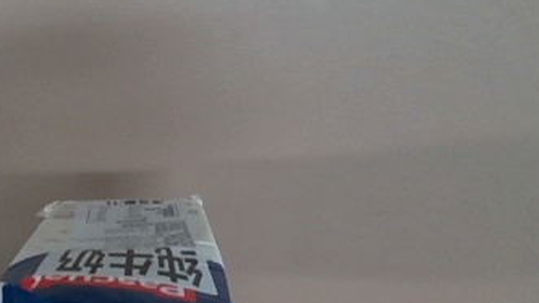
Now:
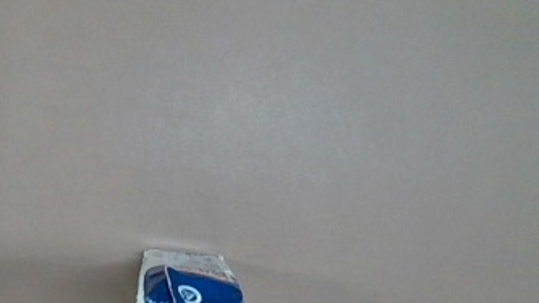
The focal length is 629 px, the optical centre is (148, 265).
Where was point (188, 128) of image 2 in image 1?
[263, 35]
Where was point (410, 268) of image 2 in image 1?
out of view
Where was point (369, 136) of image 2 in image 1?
out of view
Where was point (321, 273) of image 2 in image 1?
[471, 231]
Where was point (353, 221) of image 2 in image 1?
[526, 151]
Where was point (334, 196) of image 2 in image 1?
[497, 118]
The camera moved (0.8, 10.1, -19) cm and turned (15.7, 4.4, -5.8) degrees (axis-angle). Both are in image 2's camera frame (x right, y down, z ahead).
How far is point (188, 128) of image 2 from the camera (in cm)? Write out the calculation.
In image 1: (263, 35)
Lens distortion: small
With the camera's turn undone = (263, 35) rotated by (-15.7, -4.4, 5.8) degrees = (221, 227)
Shift in y = 227 - 128 = 99 px
Pixels from centre = 227 - 265 = -38 px
Depth = (focal length * move down - pixels from centre * move ahead) / shift = (629 * 10.1 - (-38) * (-19)) / 99 = (6352.9 - 722) / 99 = 5630.9 / 99 = 56.9 cm
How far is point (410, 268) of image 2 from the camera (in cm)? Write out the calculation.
In image 1: out of view, so can't triangulate
Depth by eye: about 59.3 cm
